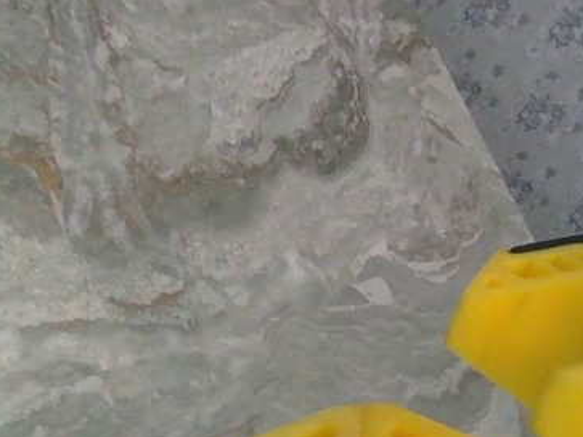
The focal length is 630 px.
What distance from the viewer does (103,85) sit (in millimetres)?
340

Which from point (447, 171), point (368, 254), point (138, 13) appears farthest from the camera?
point (447, 171)

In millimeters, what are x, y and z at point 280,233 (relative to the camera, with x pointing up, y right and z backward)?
(-9, -6, -388)

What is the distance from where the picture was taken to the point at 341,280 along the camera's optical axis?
0.41 metres

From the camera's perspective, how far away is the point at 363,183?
1.480 feet

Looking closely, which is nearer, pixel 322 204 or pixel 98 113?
pixel 98 113

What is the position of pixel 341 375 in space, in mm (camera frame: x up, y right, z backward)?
(-95, 31, -383)

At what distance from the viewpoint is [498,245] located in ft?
1.78

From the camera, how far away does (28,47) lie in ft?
1.04

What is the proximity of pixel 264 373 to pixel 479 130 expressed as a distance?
0.37 metres

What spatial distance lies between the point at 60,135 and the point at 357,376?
0.22m

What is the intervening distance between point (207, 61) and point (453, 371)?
0.28m

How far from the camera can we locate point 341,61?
0.48 metres

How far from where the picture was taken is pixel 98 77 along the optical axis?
0.34m

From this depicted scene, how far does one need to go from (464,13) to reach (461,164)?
0.15 m

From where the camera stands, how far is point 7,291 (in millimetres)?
278

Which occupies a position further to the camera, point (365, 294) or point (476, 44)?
point (476, 44)

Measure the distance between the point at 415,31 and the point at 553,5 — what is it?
0.396 ft

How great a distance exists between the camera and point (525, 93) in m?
0.56

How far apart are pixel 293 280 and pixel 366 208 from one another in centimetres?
9.4

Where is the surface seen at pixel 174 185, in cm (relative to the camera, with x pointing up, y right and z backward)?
(1.8, -6.3, -35.0)

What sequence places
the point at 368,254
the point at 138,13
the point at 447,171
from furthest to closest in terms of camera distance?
the point at 447,171 → the point at 368,254 → the point at 138,13

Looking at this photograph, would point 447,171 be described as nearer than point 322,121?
No
